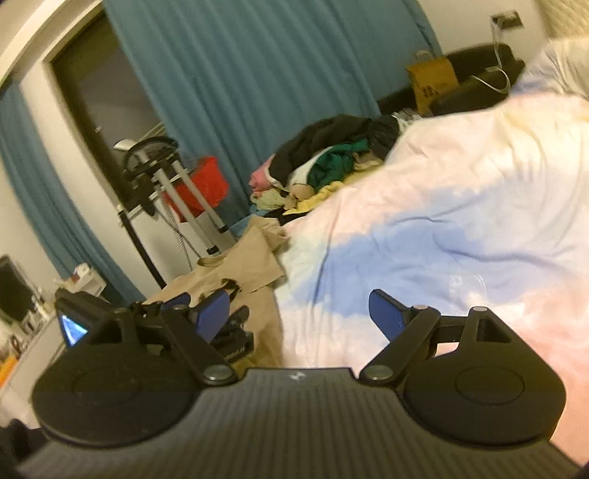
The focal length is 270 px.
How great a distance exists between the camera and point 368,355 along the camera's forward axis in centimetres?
25.5

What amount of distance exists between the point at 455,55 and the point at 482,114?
110.4 centimetres

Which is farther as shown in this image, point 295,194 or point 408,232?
point 295,194

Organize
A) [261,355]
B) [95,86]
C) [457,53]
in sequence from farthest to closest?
[95,86]
[457,53]
[261,355]

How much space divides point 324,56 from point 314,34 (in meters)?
0.156

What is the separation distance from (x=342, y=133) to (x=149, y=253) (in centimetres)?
144.6

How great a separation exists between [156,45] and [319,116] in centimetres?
105.7

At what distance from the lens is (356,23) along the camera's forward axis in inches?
49.93

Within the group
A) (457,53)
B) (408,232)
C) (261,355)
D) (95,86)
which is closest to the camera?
(261,355)

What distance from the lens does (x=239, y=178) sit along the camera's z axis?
1512mm

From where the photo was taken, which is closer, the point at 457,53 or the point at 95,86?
the point at 457,53

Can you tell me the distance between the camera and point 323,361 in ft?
0.909

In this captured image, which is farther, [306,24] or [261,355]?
[306,24]

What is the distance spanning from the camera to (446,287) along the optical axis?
0.265 m

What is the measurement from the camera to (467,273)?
0.261 meters

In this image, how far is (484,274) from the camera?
246 mm

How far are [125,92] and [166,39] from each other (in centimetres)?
49.7

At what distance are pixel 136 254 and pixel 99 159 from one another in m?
0.734

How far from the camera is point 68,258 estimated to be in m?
1.427

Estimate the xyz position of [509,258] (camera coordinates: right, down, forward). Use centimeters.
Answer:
(23.2, 3.1, 23.8)

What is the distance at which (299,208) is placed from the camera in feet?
3.746

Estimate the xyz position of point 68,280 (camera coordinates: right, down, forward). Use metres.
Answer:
(-1.534, 0.334, 1.308)

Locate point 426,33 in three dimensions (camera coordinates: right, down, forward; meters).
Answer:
(0.837, -1.299, 1.322)
